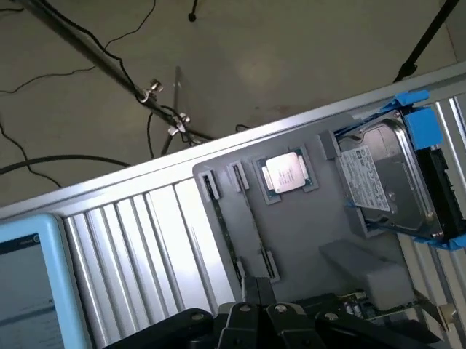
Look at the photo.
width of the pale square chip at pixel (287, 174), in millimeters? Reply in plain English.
To grasp the pale square chip at pixel (287, 174), the gripper must open about 45 millimeters.
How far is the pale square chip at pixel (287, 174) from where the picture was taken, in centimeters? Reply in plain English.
The pale square chip at pixel (287, 174) is at a depth of 33.8 centimeters.
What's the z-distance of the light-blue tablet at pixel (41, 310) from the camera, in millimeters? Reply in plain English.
The estimated depth of the light-blue tablet at pixel (41, 310) from the camera is 324 millimeters.
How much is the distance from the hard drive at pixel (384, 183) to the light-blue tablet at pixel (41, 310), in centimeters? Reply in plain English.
From the hard drive at pixel (384, 183) to the light-blue tablet at pixel (41, 310) it is 38.7 centimeters.
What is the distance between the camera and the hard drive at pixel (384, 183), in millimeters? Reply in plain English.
The depth of the hard drive at pixel (384, 183) is 245 millimeters.
